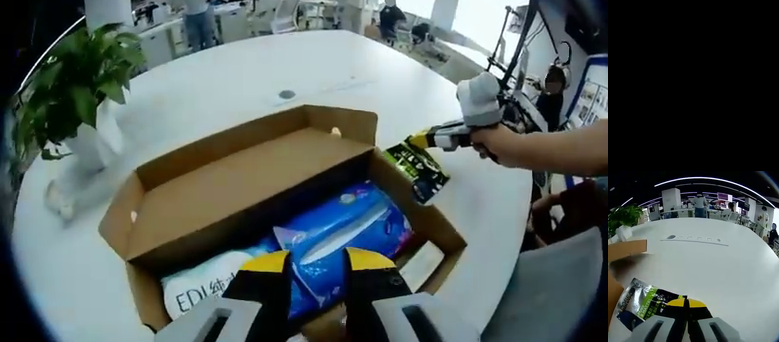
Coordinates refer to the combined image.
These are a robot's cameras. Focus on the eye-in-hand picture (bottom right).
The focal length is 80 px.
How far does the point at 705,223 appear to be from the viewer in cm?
53.7

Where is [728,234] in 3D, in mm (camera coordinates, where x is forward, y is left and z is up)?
(371, -192, 121)

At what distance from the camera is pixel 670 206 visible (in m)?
4.03

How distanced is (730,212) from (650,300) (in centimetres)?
255.8

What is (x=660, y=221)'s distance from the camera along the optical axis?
73.4 centimetres

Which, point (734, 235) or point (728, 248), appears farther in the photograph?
point (734, 235)

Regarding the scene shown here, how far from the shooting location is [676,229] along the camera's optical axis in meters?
0.42

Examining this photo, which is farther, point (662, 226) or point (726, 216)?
point (726, 216)

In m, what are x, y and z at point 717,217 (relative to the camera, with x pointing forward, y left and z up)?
(2.472, -0.914, 1.479)

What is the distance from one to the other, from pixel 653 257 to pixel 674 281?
122 millimetres

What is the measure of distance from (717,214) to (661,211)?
13.504 feet

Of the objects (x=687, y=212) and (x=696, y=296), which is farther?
(x=687, y=212)

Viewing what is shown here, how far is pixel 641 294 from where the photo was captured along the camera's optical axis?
11.7 centimetres

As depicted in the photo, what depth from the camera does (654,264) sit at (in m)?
0.19

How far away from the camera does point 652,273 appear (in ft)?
0.55

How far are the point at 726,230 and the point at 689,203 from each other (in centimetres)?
499.6

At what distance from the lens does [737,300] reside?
112 millimetres

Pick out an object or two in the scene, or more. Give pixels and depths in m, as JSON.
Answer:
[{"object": "white table", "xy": [718, 274], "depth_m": 0.167}, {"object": "green-and-black pouch", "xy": [645, 307], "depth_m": 0.094}]
